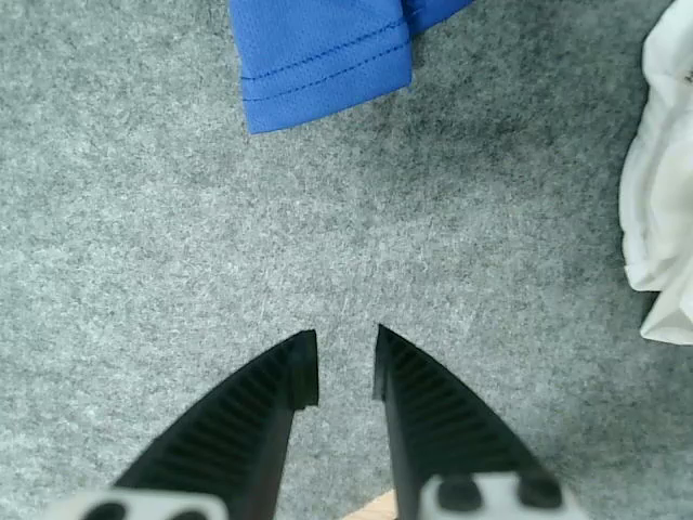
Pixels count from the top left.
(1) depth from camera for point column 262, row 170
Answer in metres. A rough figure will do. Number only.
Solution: 0.18
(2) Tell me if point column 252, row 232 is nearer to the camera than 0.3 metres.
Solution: Yep.
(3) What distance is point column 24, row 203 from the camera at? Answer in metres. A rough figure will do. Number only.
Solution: 0.18
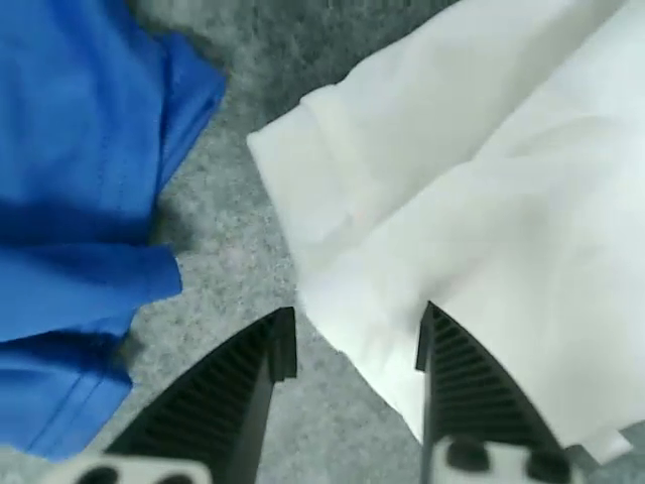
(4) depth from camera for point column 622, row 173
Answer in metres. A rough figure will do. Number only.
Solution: 0.15
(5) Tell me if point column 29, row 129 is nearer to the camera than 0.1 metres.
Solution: Nope.
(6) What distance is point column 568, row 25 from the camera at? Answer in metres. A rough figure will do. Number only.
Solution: 0.14
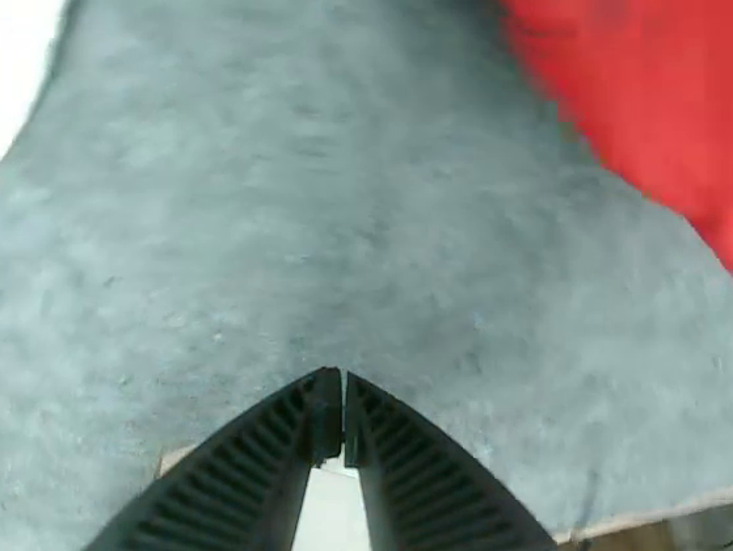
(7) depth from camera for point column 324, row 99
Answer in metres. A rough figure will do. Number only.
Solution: 0.19
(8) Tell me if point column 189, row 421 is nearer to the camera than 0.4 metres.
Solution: Yep.
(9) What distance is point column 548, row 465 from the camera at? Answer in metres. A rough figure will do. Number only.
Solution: 0.24
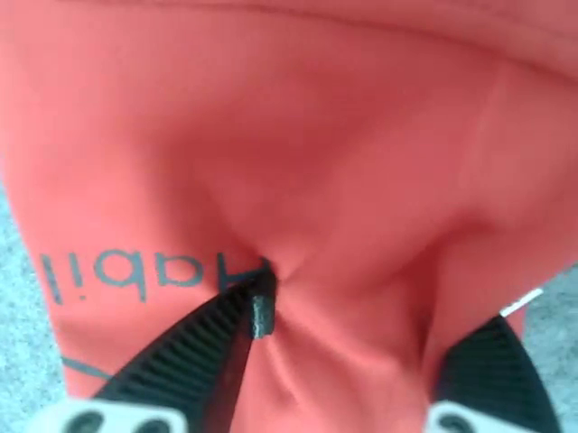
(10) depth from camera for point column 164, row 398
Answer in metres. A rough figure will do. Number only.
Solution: 0.08
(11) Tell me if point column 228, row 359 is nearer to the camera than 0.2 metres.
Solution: Yep.
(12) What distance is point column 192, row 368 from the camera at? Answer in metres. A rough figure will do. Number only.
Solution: 0.09
